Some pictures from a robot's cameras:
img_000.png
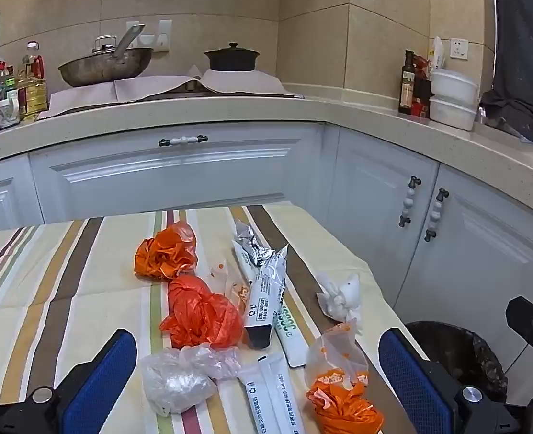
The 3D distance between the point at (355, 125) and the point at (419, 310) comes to 48.2 centimeters.
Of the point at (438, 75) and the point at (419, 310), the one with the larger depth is the point at (438, 75).
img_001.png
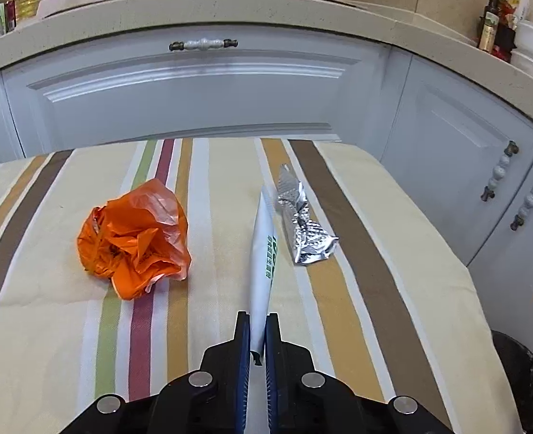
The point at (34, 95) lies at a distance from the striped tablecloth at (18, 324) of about 48.0 centimeters.
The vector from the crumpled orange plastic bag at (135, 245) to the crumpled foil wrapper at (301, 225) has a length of 11.0 centimeters.
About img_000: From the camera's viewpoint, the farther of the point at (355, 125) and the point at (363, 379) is the point at (355, 125).
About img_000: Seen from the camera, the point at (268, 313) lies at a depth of 24.2 centimeters.
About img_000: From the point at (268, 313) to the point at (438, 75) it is 98.8 centimeters.
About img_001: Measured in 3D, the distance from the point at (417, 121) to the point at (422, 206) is 18.5 centimeters.
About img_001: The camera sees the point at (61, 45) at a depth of 34.7 centimeters.
